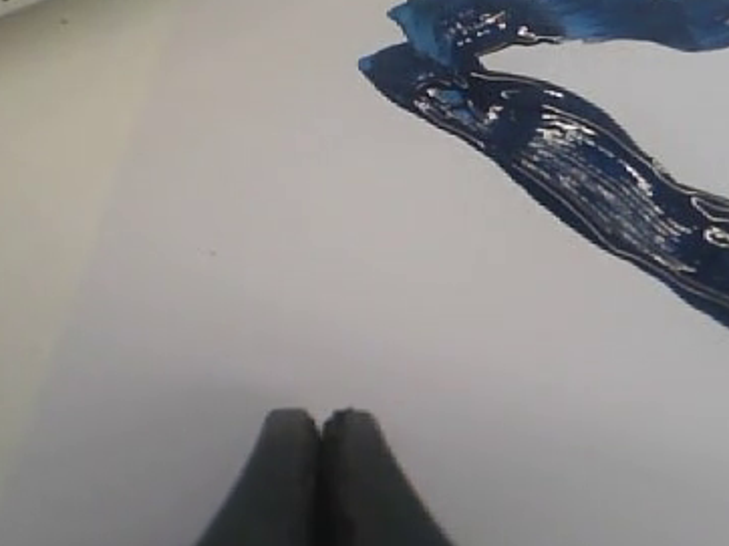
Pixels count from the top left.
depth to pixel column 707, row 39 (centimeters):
19
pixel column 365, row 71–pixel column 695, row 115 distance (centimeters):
6
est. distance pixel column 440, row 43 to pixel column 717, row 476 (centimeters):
9
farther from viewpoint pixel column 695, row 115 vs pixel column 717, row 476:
pixel column 695, row 115
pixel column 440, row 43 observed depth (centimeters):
18
